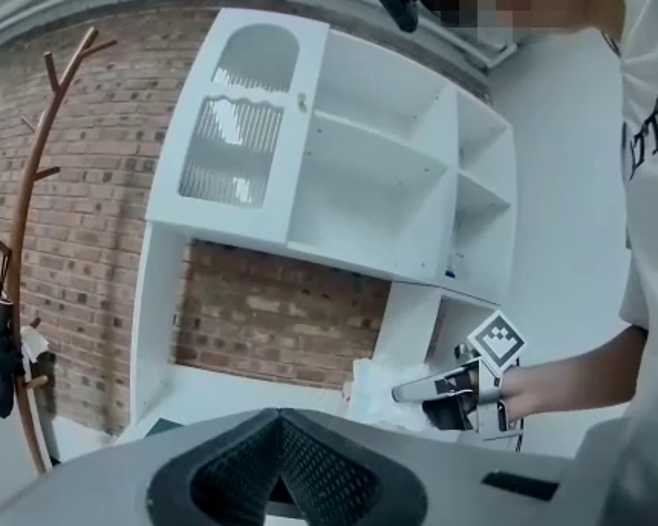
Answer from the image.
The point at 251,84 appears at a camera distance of 453mm.
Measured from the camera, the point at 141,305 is 381mm away.
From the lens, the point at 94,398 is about 522mm away.
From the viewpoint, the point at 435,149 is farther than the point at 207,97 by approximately 271mm.
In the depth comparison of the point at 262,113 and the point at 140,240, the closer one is the point at 262,113.
